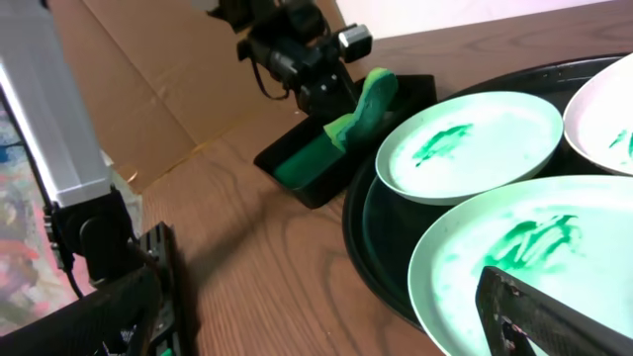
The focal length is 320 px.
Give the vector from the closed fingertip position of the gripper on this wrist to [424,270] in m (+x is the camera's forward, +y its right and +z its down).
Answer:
(0.142, 0.083, 0.035)

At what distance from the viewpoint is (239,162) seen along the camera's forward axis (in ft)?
2.162

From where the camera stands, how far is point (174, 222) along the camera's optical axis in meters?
0.577

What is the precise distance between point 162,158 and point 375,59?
599 millimetres

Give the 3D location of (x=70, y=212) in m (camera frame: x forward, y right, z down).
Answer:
(0.308, -0.235, 0.035)

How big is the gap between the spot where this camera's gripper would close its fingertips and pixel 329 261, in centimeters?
23.6

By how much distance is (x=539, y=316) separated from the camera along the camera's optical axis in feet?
0.227

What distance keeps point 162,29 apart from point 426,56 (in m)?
0.621

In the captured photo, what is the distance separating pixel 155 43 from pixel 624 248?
0.897 metres

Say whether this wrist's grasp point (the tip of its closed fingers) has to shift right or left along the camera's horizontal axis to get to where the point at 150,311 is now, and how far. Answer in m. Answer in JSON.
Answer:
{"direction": "left", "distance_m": 0.046}

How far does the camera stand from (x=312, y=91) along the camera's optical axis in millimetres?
404

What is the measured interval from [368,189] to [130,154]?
68.4 centimetres

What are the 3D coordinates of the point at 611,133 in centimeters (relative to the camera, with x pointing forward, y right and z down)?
(27.2, 25.5, -3.7)

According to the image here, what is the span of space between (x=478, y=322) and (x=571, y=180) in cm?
13.6

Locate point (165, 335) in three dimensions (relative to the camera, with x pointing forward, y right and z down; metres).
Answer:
(0.316, -0.147, 0.159)

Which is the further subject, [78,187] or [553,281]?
[78,187]

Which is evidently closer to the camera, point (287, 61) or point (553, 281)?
point (553, 281)

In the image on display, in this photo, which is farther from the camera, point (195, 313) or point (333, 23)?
point (333, 23)

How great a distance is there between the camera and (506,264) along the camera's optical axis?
0.221 m

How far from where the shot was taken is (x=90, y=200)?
0.317m

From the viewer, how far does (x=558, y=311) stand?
0.067 meters

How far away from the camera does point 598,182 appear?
22.8 cm

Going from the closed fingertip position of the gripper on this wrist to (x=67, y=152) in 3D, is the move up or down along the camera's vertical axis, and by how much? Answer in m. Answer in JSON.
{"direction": "up", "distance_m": 0.057}

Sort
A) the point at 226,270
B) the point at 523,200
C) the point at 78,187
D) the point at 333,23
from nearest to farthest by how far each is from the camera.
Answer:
the point at 523,200 → the point at 78,187 → the point at 226,270 → the point at 333,23

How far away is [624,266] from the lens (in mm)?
188

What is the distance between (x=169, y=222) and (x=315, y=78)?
0.386m

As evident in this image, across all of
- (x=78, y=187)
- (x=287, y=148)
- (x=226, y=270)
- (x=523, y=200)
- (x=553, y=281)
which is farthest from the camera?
(x=287, y=148)
